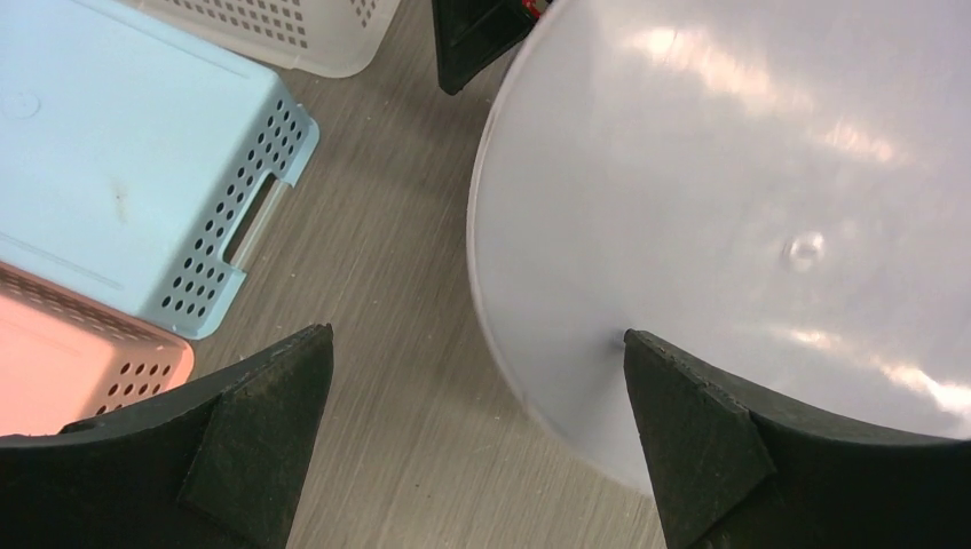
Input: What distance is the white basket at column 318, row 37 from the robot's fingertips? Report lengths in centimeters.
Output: The Euclidean distance from the gripper fingertips to the white basket at column 318, row 37 is 37.3 cm.
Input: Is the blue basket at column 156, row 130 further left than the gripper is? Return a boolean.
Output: True
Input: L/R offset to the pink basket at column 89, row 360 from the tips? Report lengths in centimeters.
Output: Measured sideways from the fingers, the position of the pink basket at column 89, row 360 is 24.1 cm to the left.
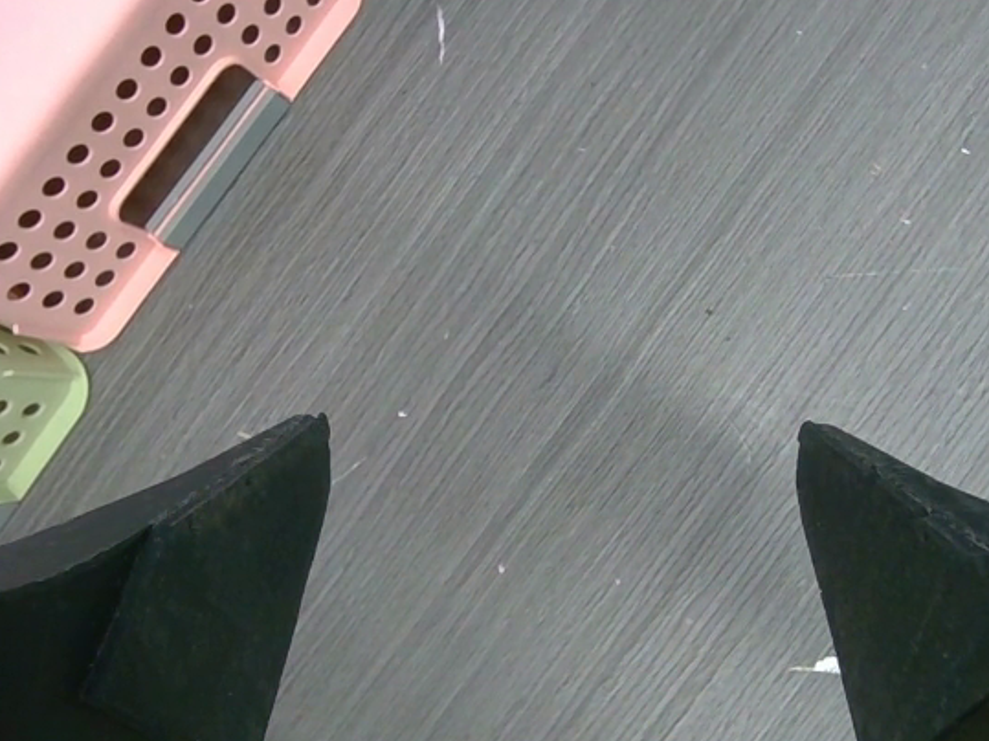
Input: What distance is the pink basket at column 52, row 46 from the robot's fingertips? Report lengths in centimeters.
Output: The Euclidean distance from the gripper fingertips to the pink basket is 24.0 cm.
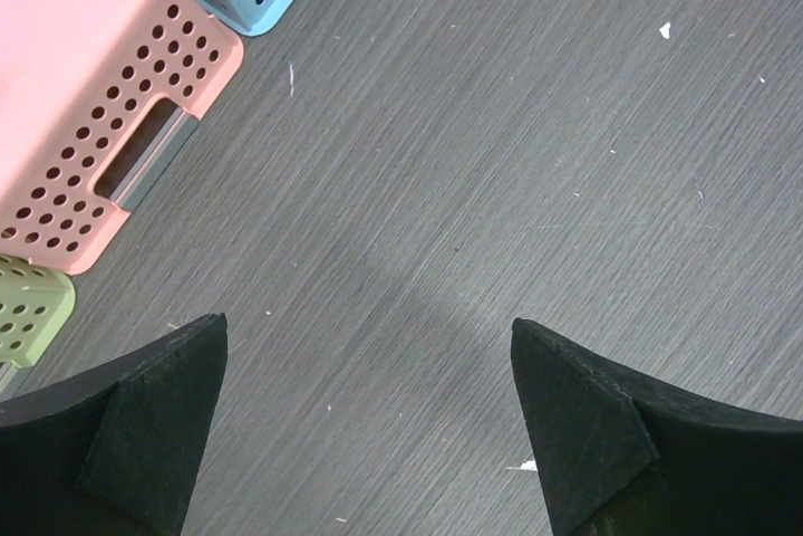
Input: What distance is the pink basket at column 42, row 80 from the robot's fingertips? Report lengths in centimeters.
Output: The Euclidean distance from the gripper fingertips to the pink basket at column 42, row 80 is 24.6 cm.
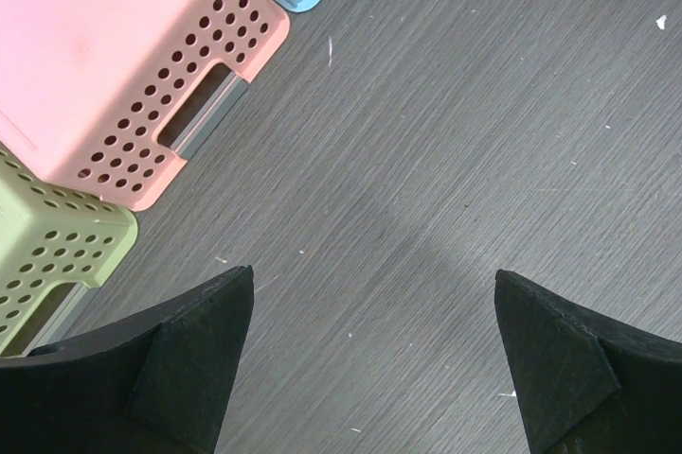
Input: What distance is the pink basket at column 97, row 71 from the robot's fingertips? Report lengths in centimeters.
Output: The Euclidean distance from the gripper fingertips to the pink basket is 24.1 cm.
